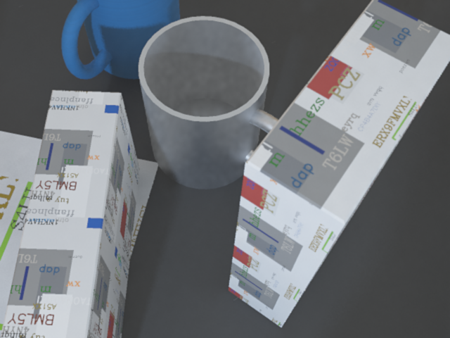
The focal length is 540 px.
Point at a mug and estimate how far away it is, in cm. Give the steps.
Position in the image: (204, 86)
Endpoints: (194, 17), (225, 185)
Apparent size = sqrt((225 - 194)^2 + (185 - 17)^2) = 171 px
Physical size ≈ 11.4 cm
Depth = focal length * physical size / apparent size = 540 * 11.4 / 171 = 36.0 cm
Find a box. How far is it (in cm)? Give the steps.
Position in the image: (330, 153)
Endpoints: (275, 124), (371, 185)
Apparent size = sqrt((371 - 275)^2 + (185 - 124)^2) = 114 px
Physical size ≈ 4.0 cm
Depth = focal length * physical size / apparent size = 540 * 4.0 / 114 = 18.9 cm
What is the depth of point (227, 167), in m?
0.352
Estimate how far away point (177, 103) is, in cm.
39.8
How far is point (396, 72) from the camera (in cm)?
20.8
